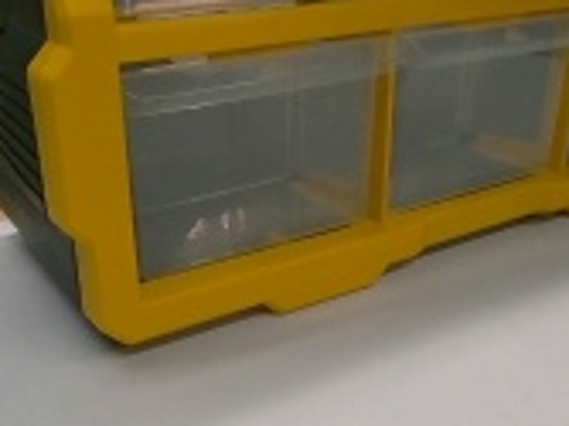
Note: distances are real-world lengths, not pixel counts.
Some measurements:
Prompt: Distance from point x=383, y=49 to point x=335, y=349?
Response: 11.8 cm

Prompt: Find the real distance, not the image one, between point x=403, y=63 and point x=509, y=349.
Response: 11.8 cm

Prompt: Please report the distance between the lens and point x=383, y=49.
Response: 29.6 cm

Prompt: At what distance from the camera does point x=509, y=349 appear?
Response: 28.4 cm

Prompt: Figure out whether point x=90, y=284 or point x=345, y=209 is nearer the camera.
Response: Point x=90, y=284

Prompt: Could you estimate how far point x=335, y=349 is from the camera?
Response: 28.2 cm

Prompt: Work out how far point x=400, y=243 is from the camera's viewpoint.
Response: 33.4 cm

Prompt: Could you work out the distance between point x=345, y=209 and point x=400, y=243?
Response: 3.1 cm

